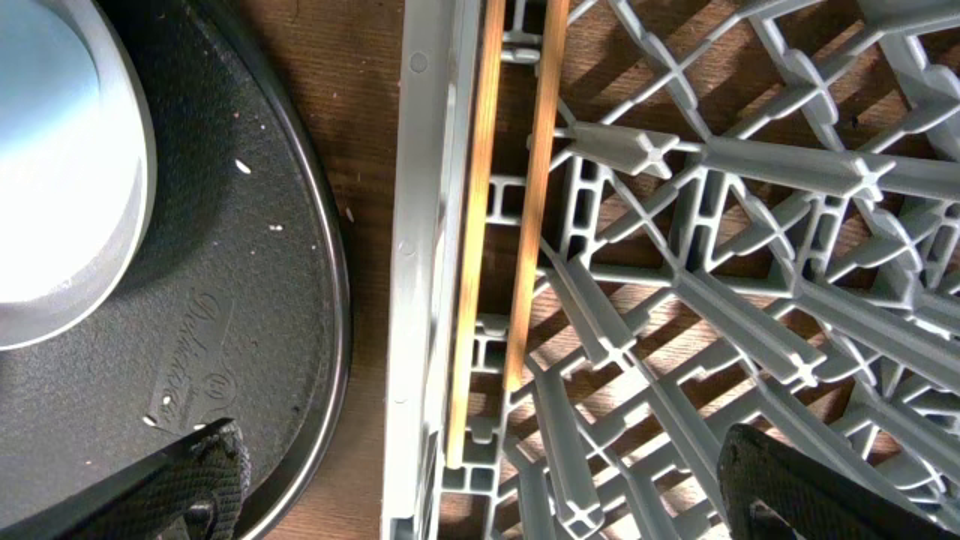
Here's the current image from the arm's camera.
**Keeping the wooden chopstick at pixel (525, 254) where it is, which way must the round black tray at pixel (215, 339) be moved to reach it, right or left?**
right

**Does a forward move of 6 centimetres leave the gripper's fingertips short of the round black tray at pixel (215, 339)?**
yes

